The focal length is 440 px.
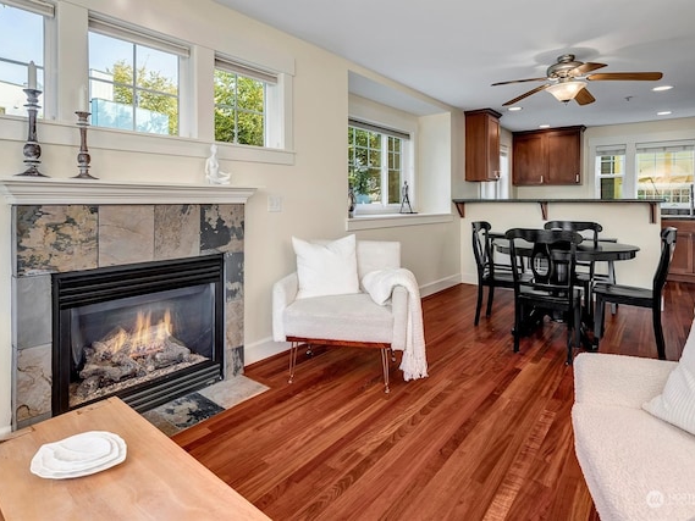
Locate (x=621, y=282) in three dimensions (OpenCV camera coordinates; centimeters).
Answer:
(298, 24, 483)

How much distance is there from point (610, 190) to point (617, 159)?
1.63 feet

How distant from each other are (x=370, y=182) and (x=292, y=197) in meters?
1.97

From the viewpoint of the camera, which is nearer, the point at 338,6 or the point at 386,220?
the point at 338,6

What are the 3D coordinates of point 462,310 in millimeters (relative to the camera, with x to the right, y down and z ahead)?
(1170, 510, 4517)

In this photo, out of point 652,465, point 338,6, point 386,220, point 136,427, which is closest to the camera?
point 652,465

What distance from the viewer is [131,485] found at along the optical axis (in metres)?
1.12

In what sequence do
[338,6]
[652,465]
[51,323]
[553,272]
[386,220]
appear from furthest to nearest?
[386,220] → [553,272] → [338,6] → [51,323] → [652,465]

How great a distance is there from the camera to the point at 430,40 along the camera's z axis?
3.37 m

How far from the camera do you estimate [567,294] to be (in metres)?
3.27

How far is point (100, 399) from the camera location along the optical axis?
88.7 inches

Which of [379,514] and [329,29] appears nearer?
[379,514]

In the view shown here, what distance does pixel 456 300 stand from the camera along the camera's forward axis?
195 inches

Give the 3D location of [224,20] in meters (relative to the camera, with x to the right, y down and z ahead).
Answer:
(-0.77, -1.51, 2.77)

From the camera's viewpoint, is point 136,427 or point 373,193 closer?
point 136,427

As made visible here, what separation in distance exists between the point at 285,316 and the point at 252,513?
1.69 meters

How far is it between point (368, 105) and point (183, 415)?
12.1ft

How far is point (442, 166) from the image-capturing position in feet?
18.4

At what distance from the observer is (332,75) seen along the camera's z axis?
361 centimetres

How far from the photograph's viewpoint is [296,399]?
2.51 meters

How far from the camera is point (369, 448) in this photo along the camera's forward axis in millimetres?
2012

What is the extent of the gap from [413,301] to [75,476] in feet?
6.17

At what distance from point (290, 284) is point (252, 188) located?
66cm
